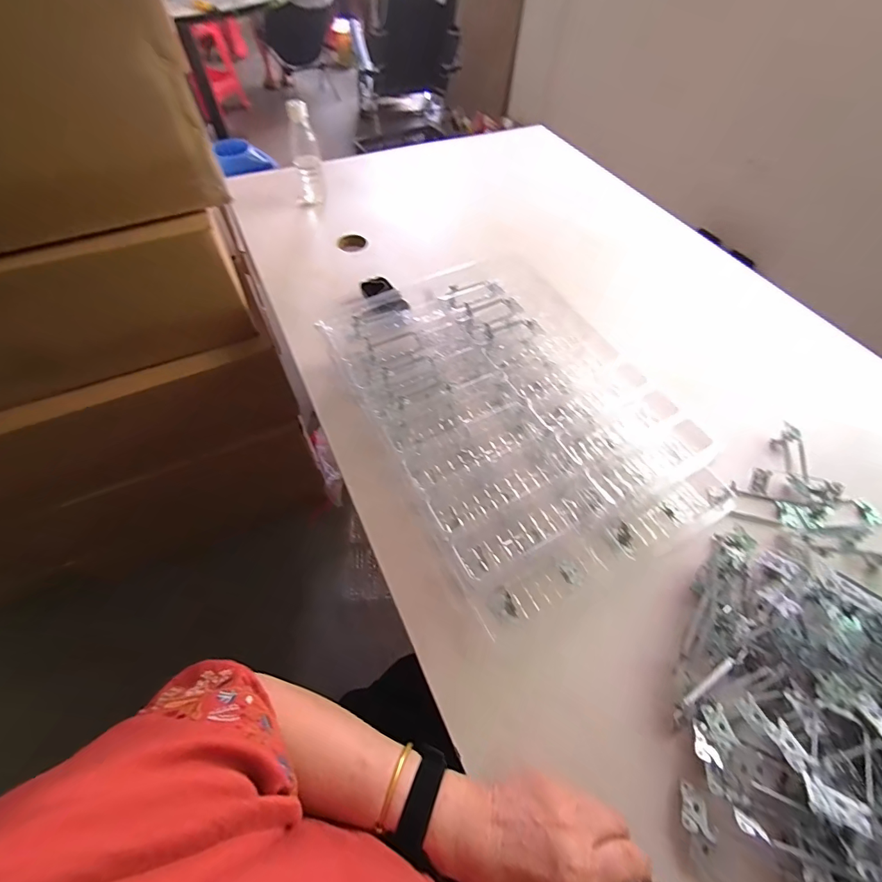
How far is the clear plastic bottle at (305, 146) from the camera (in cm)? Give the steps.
Endpoints: (296, 98), (315, 207)
Real size ≈ 23.0 cm
Apparent size = sqrt((315 - 296)^2 + (207 - 98)^2) = 111 px
Focal length ≈ 400 px
Distance from the camera = focal length * real size / apparent size = 400 * 23.0 / 111 = 82.9 cm
